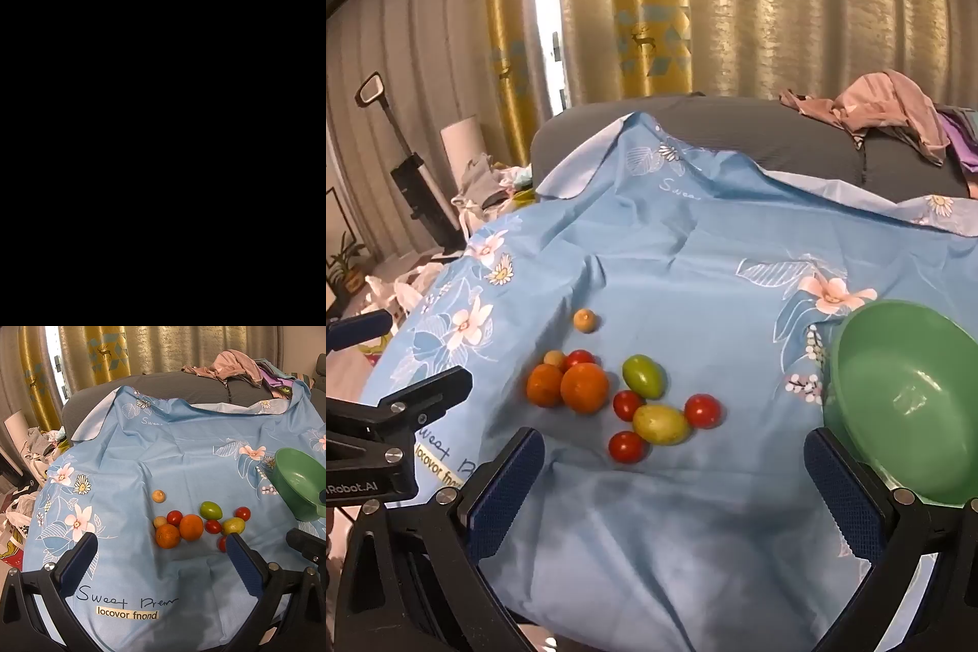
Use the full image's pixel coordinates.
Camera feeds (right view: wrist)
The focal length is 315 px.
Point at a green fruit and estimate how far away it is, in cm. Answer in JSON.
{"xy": [643, 376], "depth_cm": 27.7}
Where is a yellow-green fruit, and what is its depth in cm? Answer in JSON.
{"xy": [660, 424], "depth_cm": 24.0}
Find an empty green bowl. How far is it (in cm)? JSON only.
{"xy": [919, 401], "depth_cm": 24.9}
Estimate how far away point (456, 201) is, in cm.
61.7
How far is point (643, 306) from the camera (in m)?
0.375
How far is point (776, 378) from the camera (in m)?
0.292
